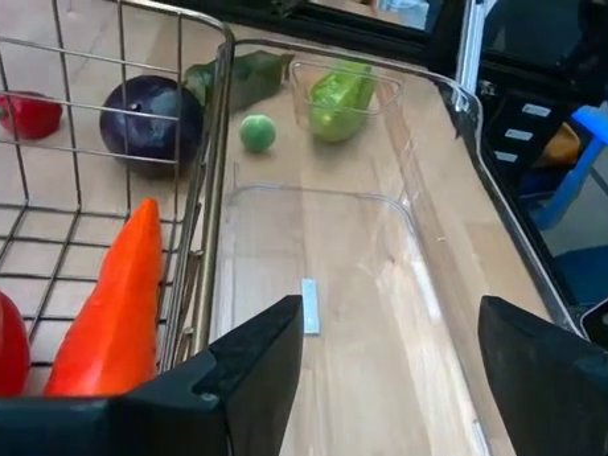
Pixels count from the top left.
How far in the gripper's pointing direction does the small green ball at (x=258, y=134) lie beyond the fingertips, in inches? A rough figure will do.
10
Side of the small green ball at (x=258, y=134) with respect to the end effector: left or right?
left
